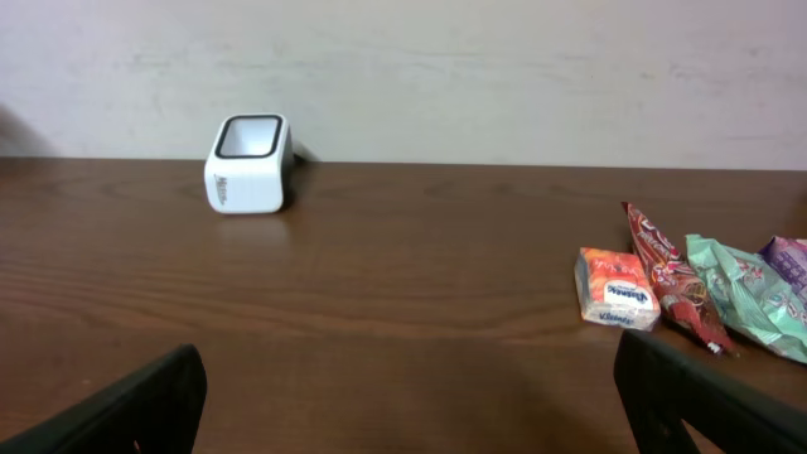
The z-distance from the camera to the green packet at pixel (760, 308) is 11.4 inches.
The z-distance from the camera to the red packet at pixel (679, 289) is 13.3 inches.
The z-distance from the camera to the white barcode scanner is 18.4 inches.
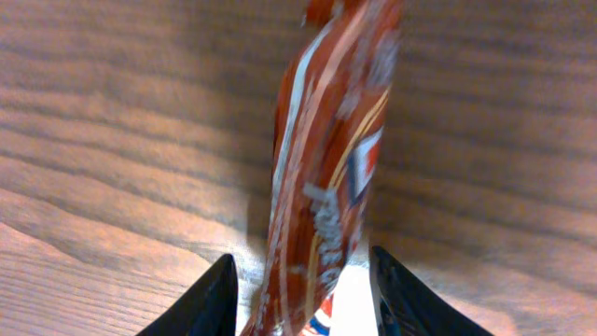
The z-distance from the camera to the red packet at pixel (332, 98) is 2.4 inches.
